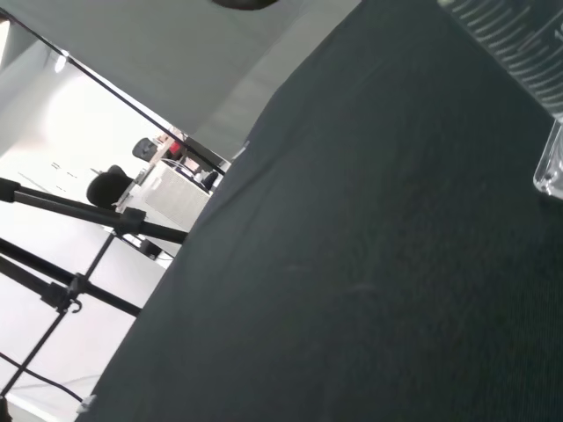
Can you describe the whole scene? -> A dark, cloth-like surface fills most of the tilted view, with a clear, ridged object partly visible at the right edge. On the left are black poles joined by clamps. Beyond them is a bright room with white walls, a desk and dark office chairs.
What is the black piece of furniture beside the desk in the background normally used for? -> It is normally used for sitting on.
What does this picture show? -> It shows a tilted close view of a dark cloth-like surface, with black poles and part of a bright office behind it.
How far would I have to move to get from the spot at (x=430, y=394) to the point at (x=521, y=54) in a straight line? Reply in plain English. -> The straight-line distance between the spot at (x=430, y=394) and the point at (x=521, y=54) is 0.102 m.
